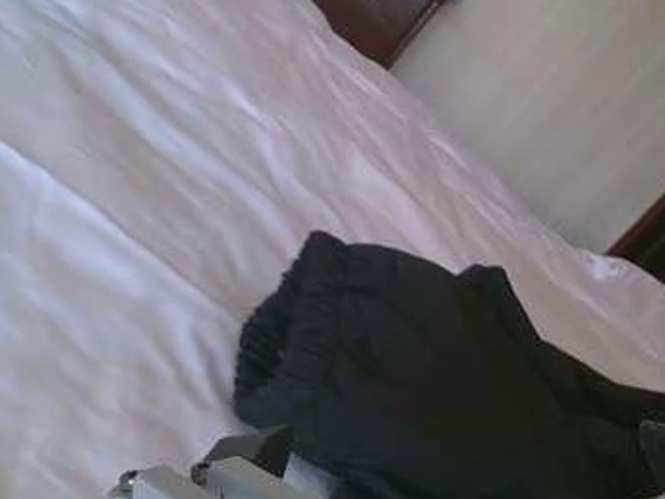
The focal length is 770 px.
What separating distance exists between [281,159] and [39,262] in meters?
0.366

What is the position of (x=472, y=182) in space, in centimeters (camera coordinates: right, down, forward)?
(26.6, -12.6, 142.5)

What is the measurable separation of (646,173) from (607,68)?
59.7cm

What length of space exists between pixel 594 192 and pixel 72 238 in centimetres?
382.7

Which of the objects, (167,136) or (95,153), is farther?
(167,136)

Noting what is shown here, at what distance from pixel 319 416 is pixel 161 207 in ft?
0.528

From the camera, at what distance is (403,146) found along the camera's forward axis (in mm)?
1189

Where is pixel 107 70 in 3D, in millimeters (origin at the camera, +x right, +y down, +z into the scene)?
(-152, -122, 544)

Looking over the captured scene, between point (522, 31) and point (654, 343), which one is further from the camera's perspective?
point (522, 31)

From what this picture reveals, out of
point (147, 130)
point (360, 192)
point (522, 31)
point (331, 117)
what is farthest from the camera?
point (522, 31)

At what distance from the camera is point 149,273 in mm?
377

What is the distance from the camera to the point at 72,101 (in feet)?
1.510

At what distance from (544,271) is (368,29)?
2.121 m

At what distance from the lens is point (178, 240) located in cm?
42.3

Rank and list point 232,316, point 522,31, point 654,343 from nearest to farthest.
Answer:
point 232,316
point 654,343
point 522,31

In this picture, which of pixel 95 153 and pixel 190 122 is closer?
pixel 95 153

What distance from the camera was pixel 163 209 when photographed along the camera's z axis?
0.436 m

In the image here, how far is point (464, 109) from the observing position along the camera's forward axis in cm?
373.7

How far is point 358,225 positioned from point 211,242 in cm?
25.5

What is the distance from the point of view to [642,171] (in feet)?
12.512

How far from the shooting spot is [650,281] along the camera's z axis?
1.739 metres

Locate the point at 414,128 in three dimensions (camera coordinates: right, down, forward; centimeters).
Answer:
(15.7, -22.8, 143.9)

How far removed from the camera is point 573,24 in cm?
356.8
